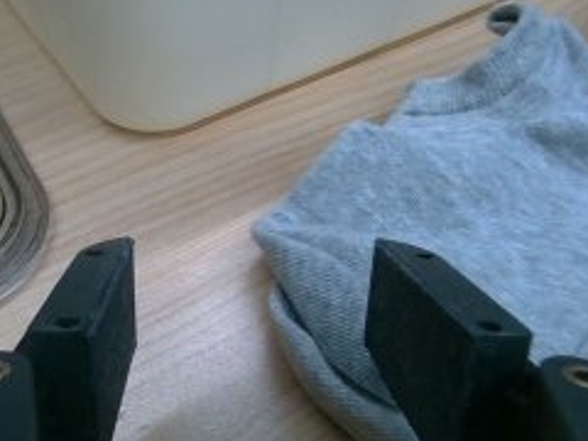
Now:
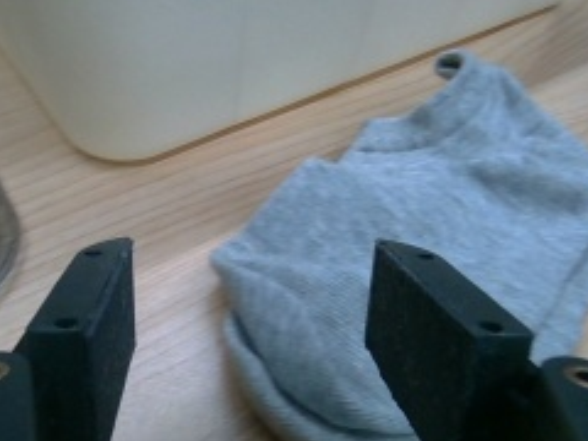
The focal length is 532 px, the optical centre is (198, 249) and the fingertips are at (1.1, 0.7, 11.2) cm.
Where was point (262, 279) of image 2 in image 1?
[310, 250]
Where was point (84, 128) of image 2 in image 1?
[111, 101]
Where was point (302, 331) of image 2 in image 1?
[356, 305]
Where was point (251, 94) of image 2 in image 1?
[285, 62]
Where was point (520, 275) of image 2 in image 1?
out of view
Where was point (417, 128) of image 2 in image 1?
[470, 88]
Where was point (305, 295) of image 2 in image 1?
[357, 266]
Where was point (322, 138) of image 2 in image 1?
[365, 102]
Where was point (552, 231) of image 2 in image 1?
out of view
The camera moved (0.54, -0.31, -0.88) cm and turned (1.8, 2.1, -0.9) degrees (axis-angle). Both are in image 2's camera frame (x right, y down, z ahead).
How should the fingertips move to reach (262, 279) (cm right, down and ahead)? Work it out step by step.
In image 1: (310, 250)
Lens distortion: small
Corrected for the turn = (310, 250) rotated by (-1.8, -2.1, 0.9) degrees = (290, 268)
Parallax in x = 290 − 262 = 28 px
Pixels from centre = 290 − 198 = 92 px
Depth = (focal length × move right − pixels from centre × move ahead) / parallax = (532 × 0.54 − 92 × (-0.88)) / 28 = (287.28 − (-80.96)) / 28 = 368.24 / 28 = 13.2 cm
Right of the camera = (x − centre x) × depth / focal length = (262 − 198) × 13.2 / 532 = 1.6 cm
Down from the camera = (y − centre y) × depth / focal length = (279 − 249) × 13.2 / 532 = 0.7 cm
From the fingertips = (right, down, depth) − fingertips = (1.6, 0.7, 13.2) − (1.1, 0.7, 11.2) = (0.5, 0.0, 2.0) cm
Between the fingers? no
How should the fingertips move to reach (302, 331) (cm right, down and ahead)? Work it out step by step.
In image 1: (356, 305)
Lens distortion: small
Corrected for the turn = (356, 305) rotated by (-1.8, -2.1, 0.9) degrees = (335, 324)
Parallax in x = 335 − 302 = 33 px
Pixels from centre = 335 − 198 = 137 px
Depth = (focal length × move right − pixels from centre × move ahead) / parallax = (532 × 0.54 − 137 × (-0.88)) / 33 = (287.28 − (-120.56)) / 33 = 407.84 / 33 = 12.4 cm
Right of the camera = (x − centre x) × depth / focal length = (302 − 198) × 12.4 / 532 = 2.4 cm
Down from the camera = (y − centre y) × depth / focal length = (331 − 249) × 12.4 / 532 = 1.9 cm
From the fingertips = (right, down, depth) − fingertips = (2.4, 1.9, 12.4) − (1.1, 0.7, 11.2) = (1.3, 1.2, 1.2) cm
Between the fingers? maybe
